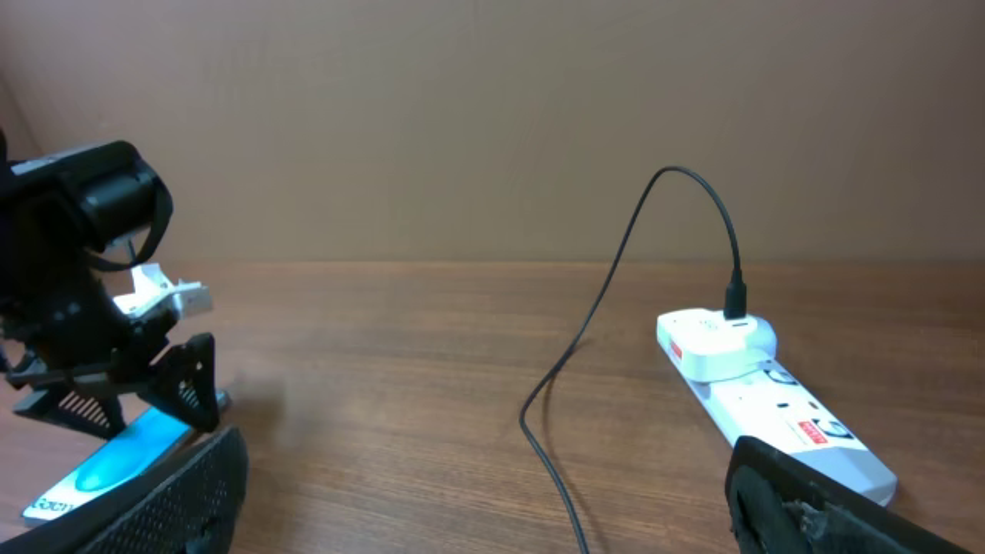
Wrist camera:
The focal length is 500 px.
left/right shift for the white adapter near (719,348)	16 cm to the right
tool tip to the white adapter near (719,348) along axis	22 cm
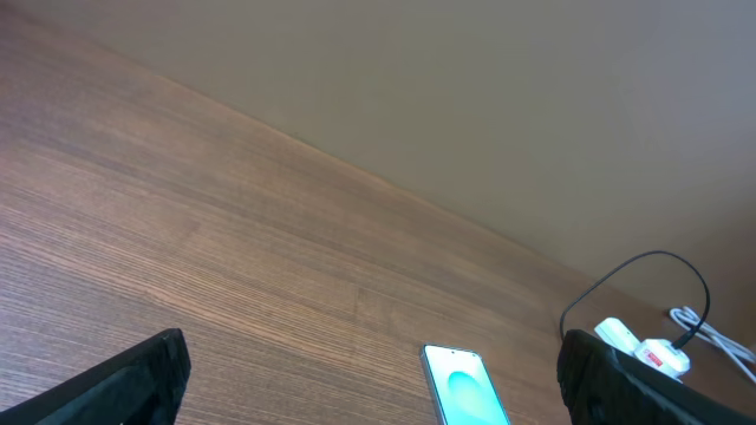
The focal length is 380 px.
left/right shift for the phone	7 cm to the right
tool tip to the phone along axis	16 cm
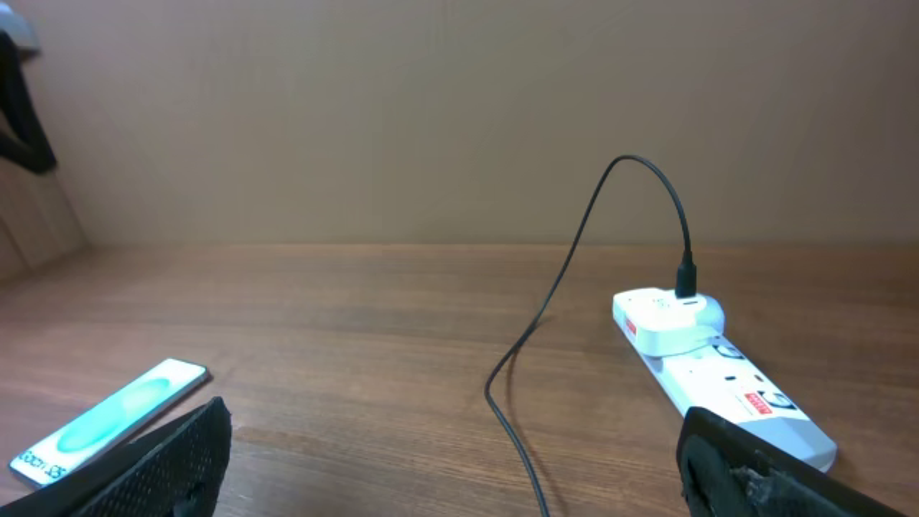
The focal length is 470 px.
left/right shift for the white adapter near (671,325)	16 cm to the right
tool tip to the phone along axis	25 cm
